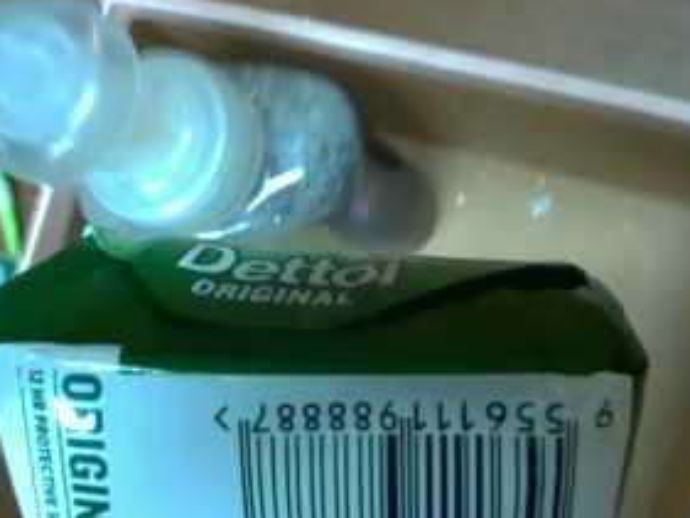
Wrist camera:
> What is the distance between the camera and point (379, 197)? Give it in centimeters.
Close to 24.8 cm.
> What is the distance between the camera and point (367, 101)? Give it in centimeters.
Close to 25.1 cm.
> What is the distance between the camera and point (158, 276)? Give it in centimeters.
Close to 7.1 cm.
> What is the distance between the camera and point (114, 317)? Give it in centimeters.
Close to 6.3 cm.
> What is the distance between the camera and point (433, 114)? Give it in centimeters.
Close to 24.6 cm.
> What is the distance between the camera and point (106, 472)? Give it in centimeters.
Close to 6.0 cm.
